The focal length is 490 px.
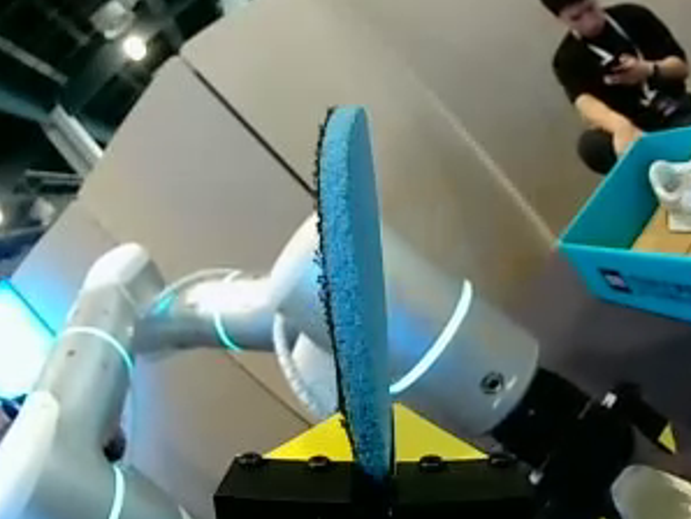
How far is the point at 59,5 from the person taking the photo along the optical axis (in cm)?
445.1

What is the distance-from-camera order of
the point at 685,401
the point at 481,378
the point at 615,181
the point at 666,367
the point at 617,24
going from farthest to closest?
the point at 617,24 > the point at 615,181 > the point at 666,367 > the point at 685,401 > the point at 481,378

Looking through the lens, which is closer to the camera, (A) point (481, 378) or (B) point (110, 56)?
(A) point (481, 378)

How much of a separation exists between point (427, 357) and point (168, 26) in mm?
6328

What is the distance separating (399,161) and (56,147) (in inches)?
206.24

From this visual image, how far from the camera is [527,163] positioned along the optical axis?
1.945 meters

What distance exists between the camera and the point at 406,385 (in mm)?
313

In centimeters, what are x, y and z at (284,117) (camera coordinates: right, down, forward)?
(-22.1, -50.0, 166.3)

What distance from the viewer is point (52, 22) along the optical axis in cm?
461.2

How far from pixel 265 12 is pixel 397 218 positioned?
0.930 m

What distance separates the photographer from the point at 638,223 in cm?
81.2

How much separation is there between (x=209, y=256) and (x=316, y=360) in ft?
5.244

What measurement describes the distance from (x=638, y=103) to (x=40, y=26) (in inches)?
238.65

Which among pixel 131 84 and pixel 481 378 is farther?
pixel 131 84

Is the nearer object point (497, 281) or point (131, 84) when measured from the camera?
point (497, 281)

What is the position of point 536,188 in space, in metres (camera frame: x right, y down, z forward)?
(0.825, -0.301, 1.981)

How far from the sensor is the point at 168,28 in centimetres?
542.6

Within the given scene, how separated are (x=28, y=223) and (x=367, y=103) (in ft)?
18.229

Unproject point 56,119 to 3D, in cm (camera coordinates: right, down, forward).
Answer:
(-360.4, -165.9, 510.5)

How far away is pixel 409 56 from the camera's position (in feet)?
5.967

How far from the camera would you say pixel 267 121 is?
164.2cm

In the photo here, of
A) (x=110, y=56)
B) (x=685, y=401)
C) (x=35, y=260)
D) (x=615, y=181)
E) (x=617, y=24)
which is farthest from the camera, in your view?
(x=110, y=56)

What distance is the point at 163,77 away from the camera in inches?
62.21
